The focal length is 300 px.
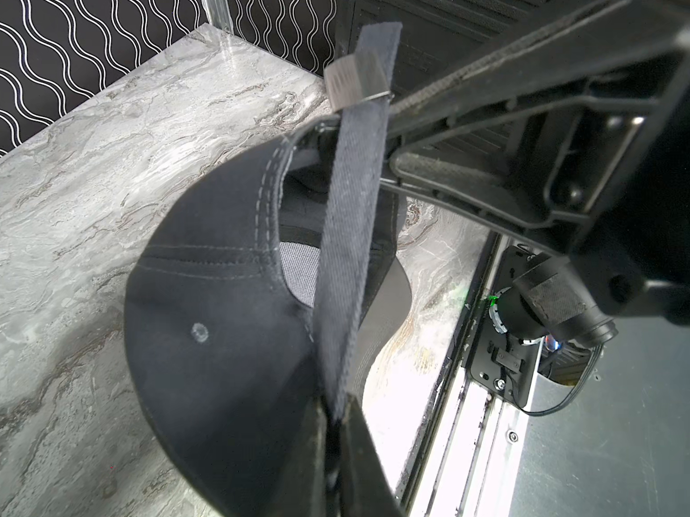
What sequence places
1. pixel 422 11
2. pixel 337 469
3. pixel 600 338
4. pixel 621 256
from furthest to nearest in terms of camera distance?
pixel 422 11 > pixel 600 338 > pixel 621 256 > pixel 337 469

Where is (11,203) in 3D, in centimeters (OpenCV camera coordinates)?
(-47.4, -7.3, 40.5)

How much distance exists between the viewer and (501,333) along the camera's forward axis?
39.3 cm

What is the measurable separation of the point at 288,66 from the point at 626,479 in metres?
0.763

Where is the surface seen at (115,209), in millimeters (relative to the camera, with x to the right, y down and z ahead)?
(-332, -67, 417)

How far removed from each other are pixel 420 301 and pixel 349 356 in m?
0.340

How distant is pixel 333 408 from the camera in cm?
8.5

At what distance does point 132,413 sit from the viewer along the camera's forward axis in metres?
0.323

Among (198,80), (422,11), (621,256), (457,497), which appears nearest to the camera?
(621,256)

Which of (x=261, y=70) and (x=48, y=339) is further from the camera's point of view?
(x=261, y=70)

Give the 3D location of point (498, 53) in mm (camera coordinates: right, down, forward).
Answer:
(45, -57, 87)

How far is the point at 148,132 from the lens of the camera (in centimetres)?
48.2

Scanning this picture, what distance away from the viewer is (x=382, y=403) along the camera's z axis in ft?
1.167

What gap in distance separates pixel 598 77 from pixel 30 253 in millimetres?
568

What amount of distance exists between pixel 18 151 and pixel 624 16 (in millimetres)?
695

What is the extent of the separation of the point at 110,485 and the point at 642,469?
22.00 inches

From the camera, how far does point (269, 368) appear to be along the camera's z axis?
0.365 feet

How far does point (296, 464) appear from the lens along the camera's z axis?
0.224 ft

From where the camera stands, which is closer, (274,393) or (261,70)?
(274,393)

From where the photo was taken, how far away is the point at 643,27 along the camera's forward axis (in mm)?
72

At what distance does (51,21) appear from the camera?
1.402ft

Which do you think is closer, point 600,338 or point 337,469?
point 337,469

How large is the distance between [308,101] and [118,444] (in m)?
0.542
